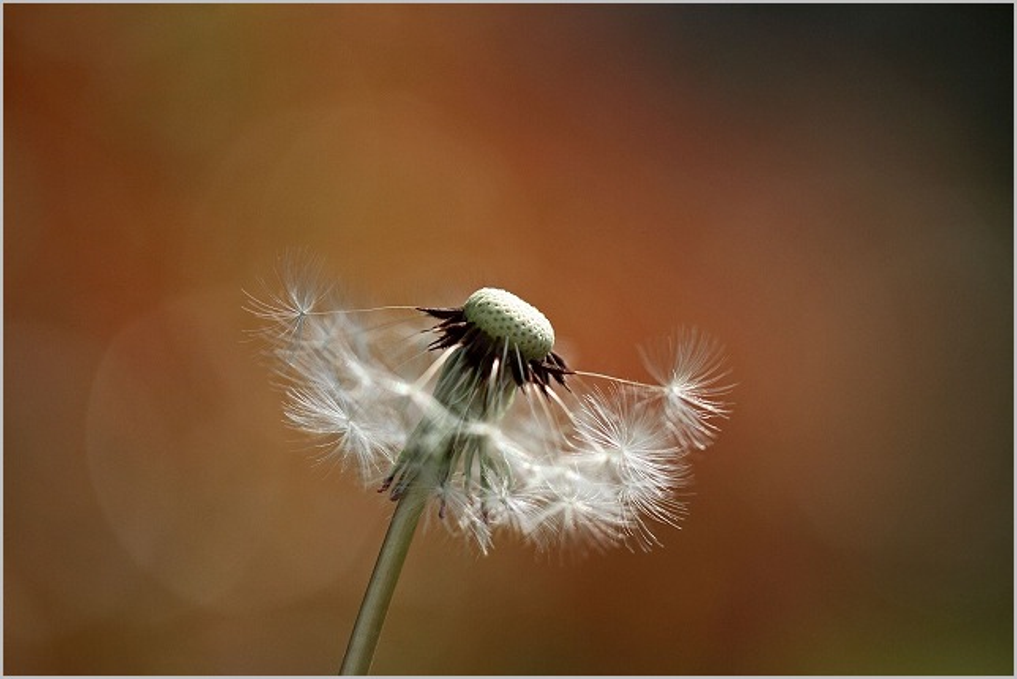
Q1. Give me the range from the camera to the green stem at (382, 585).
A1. About 0.130 m.

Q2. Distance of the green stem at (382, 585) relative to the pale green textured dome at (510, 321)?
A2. About 0.028 m.

